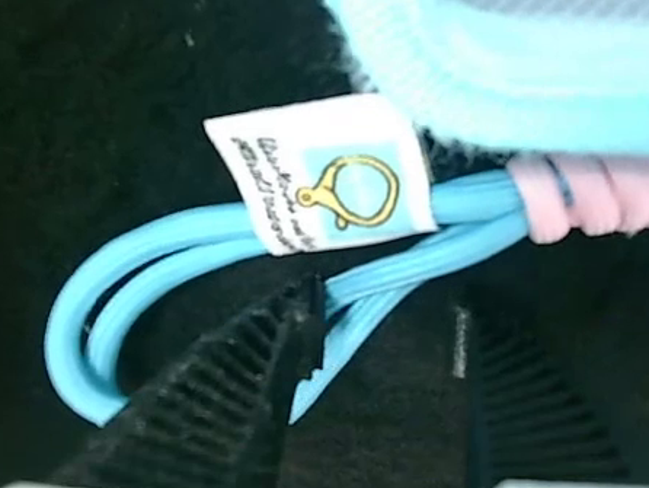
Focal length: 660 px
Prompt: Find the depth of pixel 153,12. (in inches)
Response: 3.9 inches

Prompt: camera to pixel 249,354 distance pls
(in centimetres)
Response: 10.4 centimetres

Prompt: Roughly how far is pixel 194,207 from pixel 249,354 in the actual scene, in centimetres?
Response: 2.8 centimetres

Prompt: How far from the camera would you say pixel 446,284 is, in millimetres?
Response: 119 millimetres

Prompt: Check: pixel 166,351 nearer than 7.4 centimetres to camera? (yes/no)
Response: No

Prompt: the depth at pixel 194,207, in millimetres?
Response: 115 millimetres

